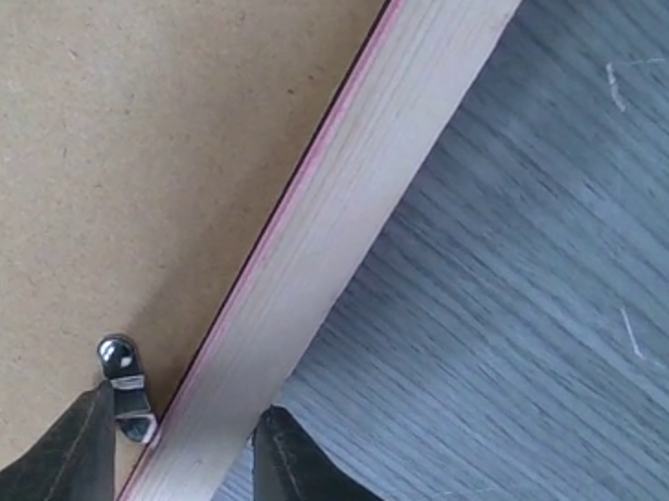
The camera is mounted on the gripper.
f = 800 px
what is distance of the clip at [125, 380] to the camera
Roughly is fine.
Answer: 0.14 m
